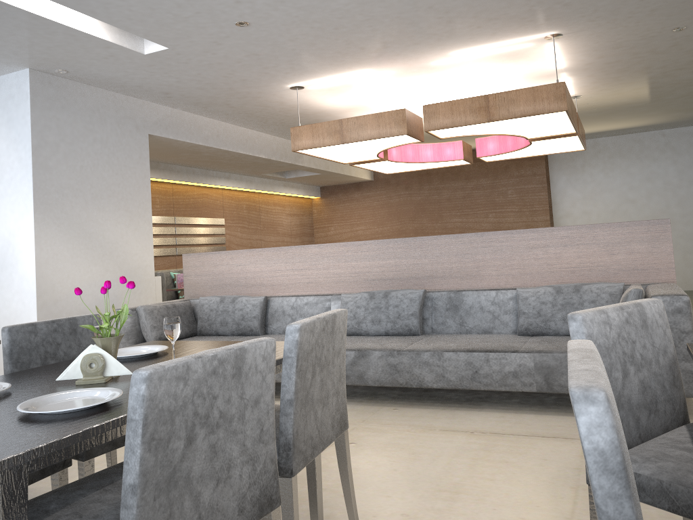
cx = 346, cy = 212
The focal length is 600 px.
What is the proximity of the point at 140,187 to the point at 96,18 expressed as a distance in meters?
2.08

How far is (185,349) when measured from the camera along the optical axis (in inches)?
82.4

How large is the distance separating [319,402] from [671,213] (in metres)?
9.15

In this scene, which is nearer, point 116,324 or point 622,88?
point 116,324

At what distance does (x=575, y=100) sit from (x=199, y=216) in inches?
200

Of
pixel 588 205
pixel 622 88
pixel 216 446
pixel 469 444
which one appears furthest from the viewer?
pixel 588 205

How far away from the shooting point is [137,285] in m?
5.43

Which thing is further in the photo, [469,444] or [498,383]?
[498,383]

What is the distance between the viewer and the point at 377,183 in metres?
10.8

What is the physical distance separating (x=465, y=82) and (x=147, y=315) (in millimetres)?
3615

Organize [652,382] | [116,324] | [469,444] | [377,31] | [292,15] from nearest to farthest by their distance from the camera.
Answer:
1. [652,382]
2. [116,324]
3. [469,444]
4. [292,15]
5. [377,31]

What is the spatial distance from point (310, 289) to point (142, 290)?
1.78 m

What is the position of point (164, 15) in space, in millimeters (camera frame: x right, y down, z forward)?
(-1157, -1249, 3796)

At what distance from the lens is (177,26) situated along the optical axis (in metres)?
3.97

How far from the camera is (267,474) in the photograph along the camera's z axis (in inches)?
51.4

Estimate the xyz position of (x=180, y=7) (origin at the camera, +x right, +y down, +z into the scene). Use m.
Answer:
(-1.03, -1.26, 3.69)

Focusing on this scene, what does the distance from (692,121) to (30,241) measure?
874cm

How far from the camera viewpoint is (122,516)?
101 cm

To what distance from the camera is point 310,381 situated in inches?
63.9

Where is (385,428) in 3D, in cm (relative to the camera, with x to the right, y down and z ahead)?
(20, 113, 314)

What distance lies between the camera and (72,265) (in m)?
4.81

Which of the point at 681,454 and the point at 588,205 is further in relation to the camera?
the point at 588,205

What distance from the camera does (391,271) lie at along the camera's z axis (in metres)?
4.40
